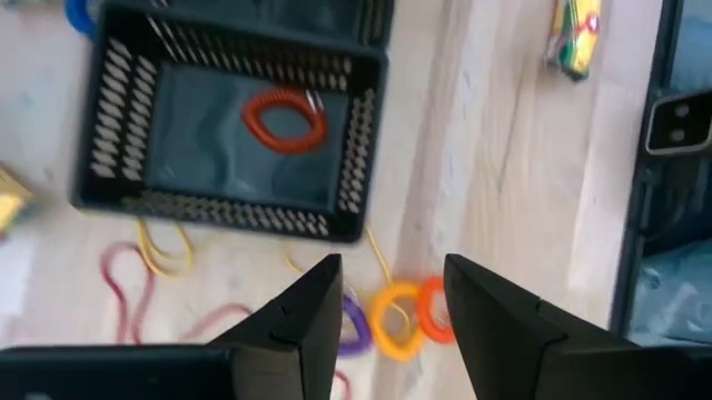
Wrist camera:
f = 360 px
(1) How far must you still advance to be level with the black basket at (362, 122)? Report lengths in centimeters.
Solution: ~13.1 cm
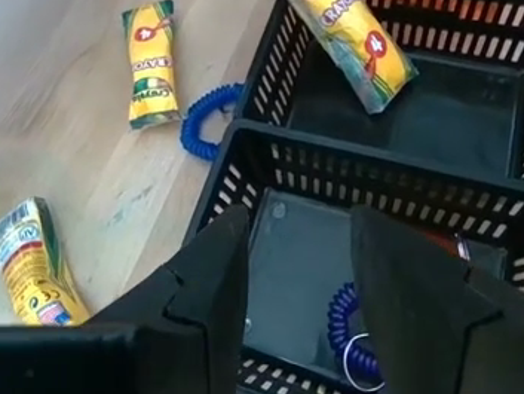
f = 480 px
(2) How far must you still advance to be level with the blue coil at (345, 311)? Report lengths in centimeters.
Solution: ~9.0 cm
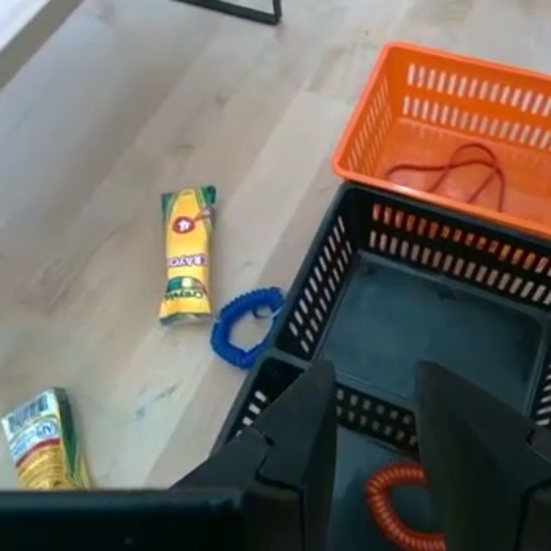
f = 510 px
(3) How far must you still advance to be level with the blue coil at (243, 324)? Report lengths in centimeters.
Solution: ~19.3 cm
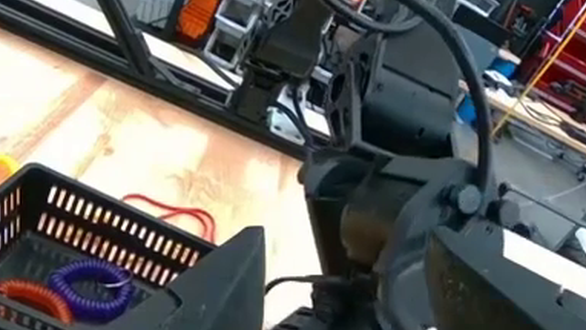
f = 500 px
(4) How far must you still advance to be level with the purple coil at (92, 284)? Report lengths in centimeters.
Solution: ~19.9 cm
